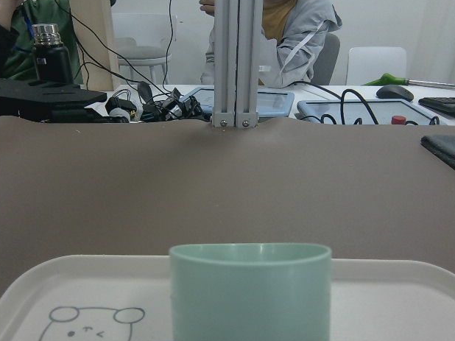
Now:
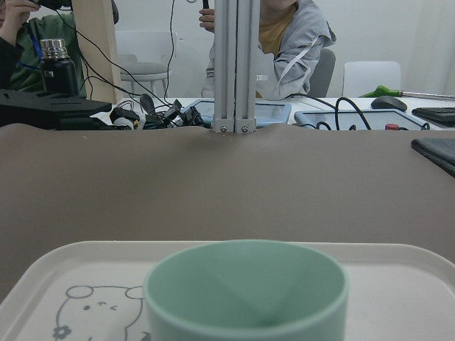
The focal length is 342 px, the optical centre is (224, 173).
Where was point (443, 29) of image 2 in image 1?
[452, 14]
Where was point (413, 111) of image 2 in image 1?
[420, 101]
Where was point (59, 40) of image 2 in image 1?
[51, 26]
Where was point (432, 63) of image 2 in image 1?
[439, 49]
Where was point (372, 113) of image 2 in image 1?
[378, 103]
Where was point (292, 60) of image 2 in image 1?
[296, 47]
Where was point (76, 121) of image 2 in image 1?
[69, 113]
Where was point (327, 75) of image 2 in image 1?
[332, 61]
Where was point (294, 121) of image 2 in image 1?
[297, 111]
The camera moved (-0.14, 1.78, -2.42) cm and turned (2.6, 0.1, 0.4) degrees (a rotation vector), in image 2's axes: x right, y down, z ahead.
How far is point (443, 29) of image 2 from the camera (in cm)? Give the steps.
Match in image 1: (452, 14)
Lens distortion: small
Without the rotation = (452, 14) rotated by (-2.6, -0.1, -0.4) degrees = (446, 31)
Shift in x = 446 - 443 = 3 px, too small to triangulate
Depth ≈ 194.6 cm
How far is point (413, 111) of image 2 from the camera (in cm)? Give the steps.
Match in image 1: (420, 101)
Lens distortion: small
Without the rotation = (420, 101) rotated by (-2.6, -0.1, -0.4) degrees = (417, 116)
Shift in y = 116 - 111 = 5 px, too small to triangulate
Depth ≈ 102.9 cm
